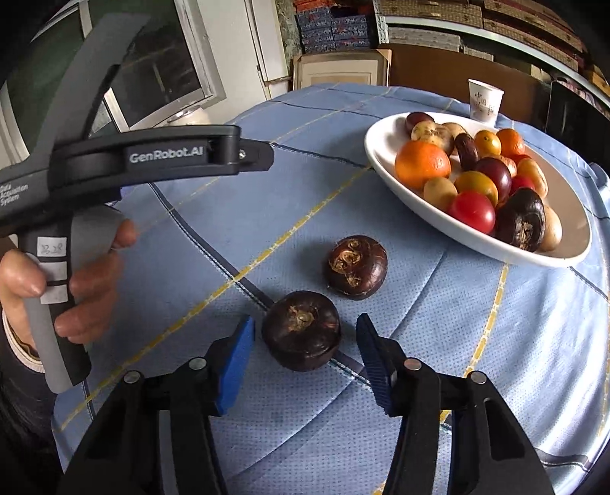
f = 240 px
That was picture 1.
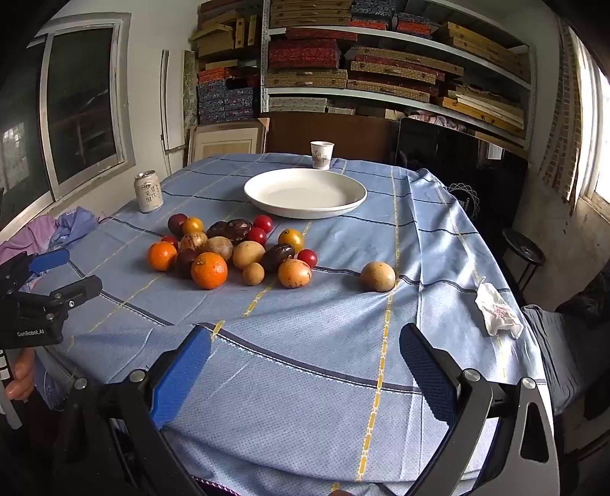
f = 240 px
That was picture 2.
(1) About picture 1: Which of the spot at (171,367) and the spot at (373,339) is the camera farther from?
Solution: The spot at (171,367) is deeper.
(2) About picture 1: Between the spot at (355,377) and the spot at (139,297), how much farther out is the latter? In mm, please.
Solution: Roughly 57 millimeters.
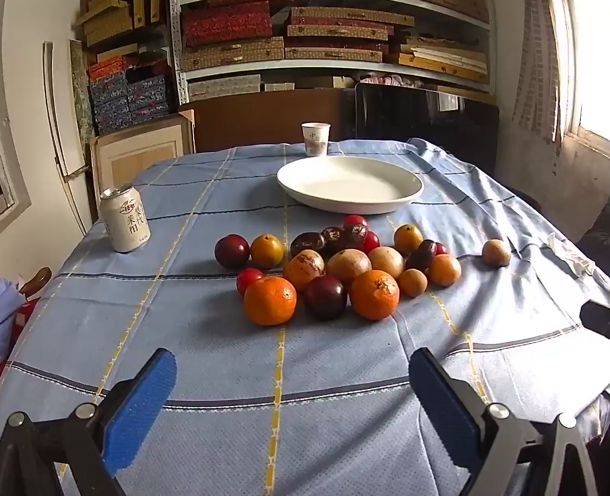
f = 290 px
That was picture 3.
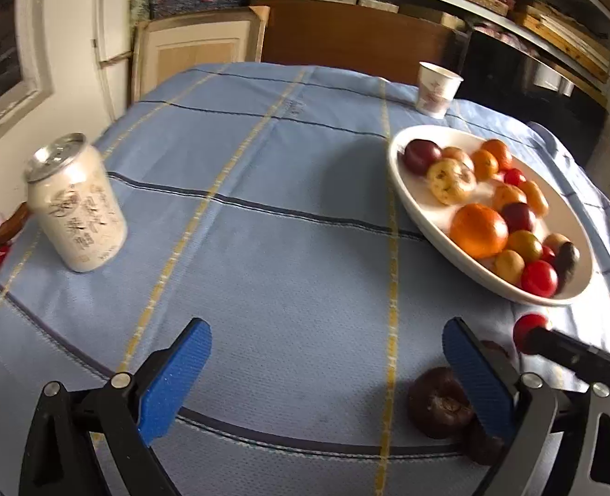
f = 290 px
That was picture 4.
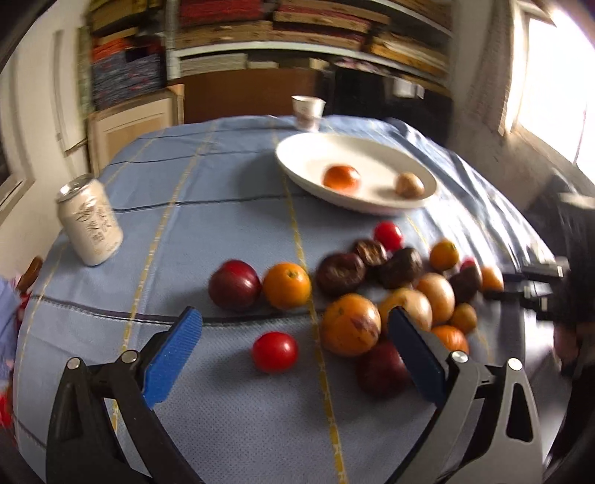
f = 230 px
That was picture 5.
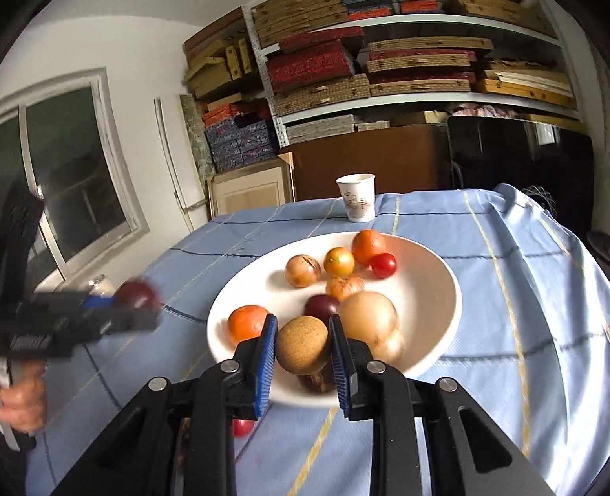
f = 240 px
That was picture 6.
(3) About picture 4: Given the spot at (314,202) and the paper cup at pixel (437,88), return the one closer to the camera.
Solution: The spot at (314,202) is nearer the lens.
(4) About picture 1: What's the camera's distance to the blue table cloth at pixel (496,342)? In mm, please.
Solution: 101 millimeters.
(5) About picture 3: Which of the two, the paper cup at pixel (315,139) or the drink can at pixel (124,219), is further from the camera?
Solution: The paper cup is deeper.
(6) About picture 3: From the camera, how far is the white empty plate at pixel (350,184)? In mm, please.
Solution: The depth is 533 millimeters.
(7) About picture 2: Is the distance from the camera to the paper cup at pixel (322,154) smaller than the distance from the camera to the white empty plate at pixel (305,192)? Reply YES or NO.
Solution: NO
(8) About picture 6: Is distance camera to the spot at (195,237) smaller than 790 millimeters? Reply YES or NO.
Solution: YES
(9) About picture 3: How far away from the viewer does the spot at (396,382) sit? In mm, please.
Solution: About 184 millimeters.
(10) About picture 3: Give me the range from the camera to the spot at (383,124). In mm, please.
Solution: Somewhere near 1390 millimeters.
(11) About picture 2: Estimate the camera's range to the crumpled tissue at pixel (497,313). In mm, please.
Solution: About 228 millimeters from the camera.
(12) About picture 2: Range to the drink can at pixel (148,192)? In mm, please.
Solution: Looks like 434 millimeters.
